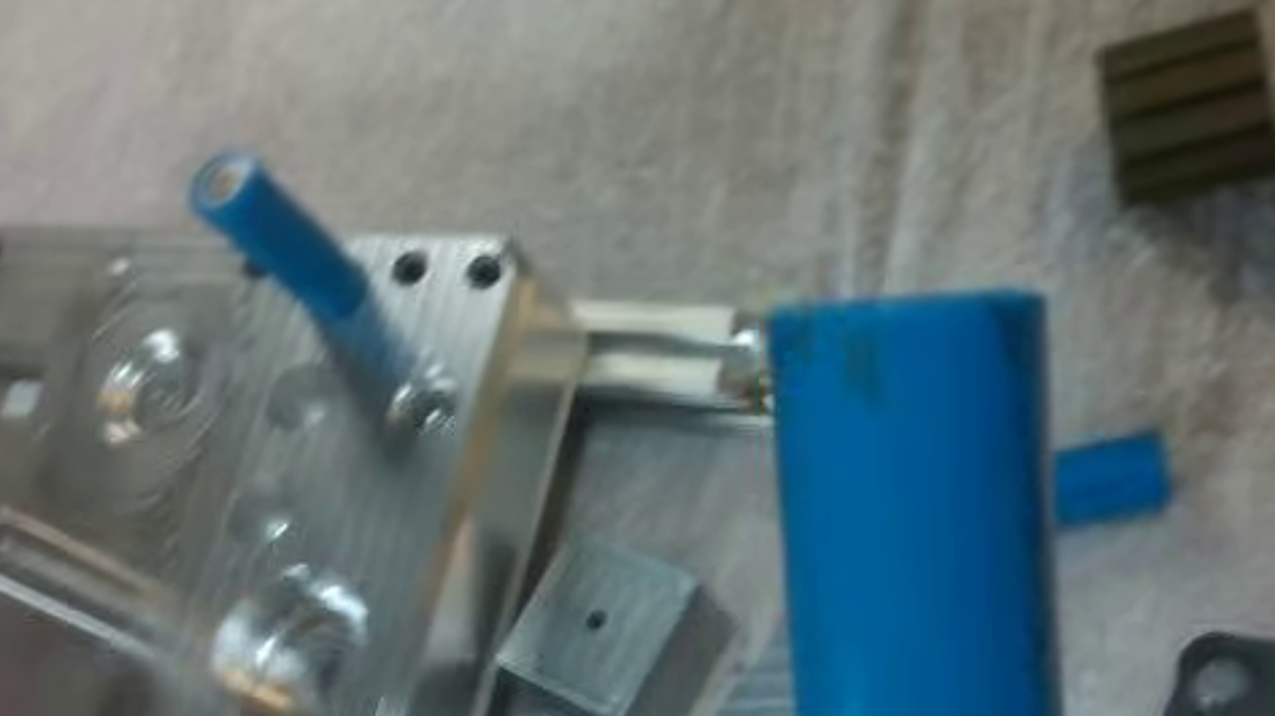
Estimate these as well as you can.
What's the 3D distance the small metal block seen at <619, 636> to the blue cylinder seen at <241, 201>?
Approximately 131 mm.
